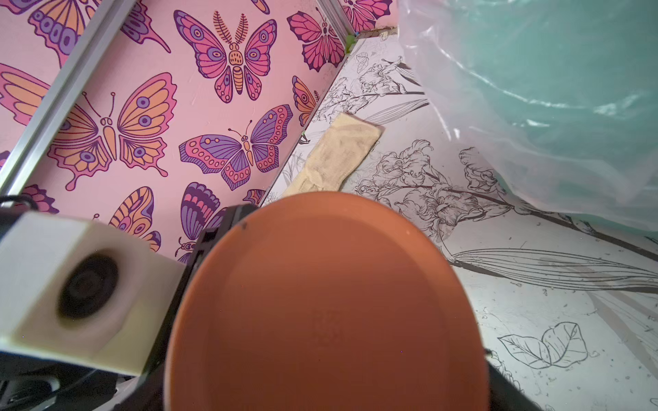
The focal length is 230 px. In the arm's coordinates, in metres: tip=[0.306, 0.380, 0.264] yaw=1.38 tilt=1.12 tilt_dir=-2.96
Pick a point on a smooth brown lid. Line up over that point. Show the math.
Smooth brown lid: pixel (325, 314)
Spot straight below the gripper: (324, 333)
Gap right in the image ~ 0.022 m
Gap up in the image ~ 0.002 m
Image right, in the arm's axes = (cos(yaw), sin(yaw)) = (cos(1.38), sin(1.38)) = (0.190, 0.982)
Image up, in the arm's axes = (-sin(yaw), cos(yaw)) = (-0.982, 0.190)
Move = gap right * image right + gap up * image up = 0.022 * (0.190, 0.982) + 0.002 * (-0.982, 0.190) = (0.002, 0.022) m
New position = tip + move = (0.306, 0.380) + (0.002, 0.022) = (0.308, 0.402) m
Length of the move = sqrt(0.002**2 + 0.022**2) = 0.022 m
Lined up before the move (within 0.02 m)? 0.022 >= 0.02, so no
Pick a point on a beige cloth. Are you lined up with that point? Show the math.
Beige cloth: pixel (339, 153)
Spot straight below the gripper: (324, 333)
Gap right in the image ~ -0.131 m, ignoring height (the point only appears right of the landing spot because of the viewpoint)
Gap up in the image ~ 0.322 m
Image right, in the arm's axes = (cos(yaw), sin(yaw)) = (cos(1.38), sin(1.38)) = (0.190, 0.982)
Image up, in the arm's axes = (-sin(yaw), cos(yaw)) = (-0.982, 0.190)
Move = gap right * image right + gap up * image up = -0.131 * (0.190, 0.982) + 0.322 * (-0.982, 0.190) = (-0.341, -0.067) m
New position = tip + move = (0.306, 0.380) + (-0.341, -0.067) = (-0.035, 0.313) m
Length of the move = sqrt((-0.341)**2 + (-0.067)**2) = 0.348 m
Lined up (within 0.02 m)? 0.348 >= 0.02, so no
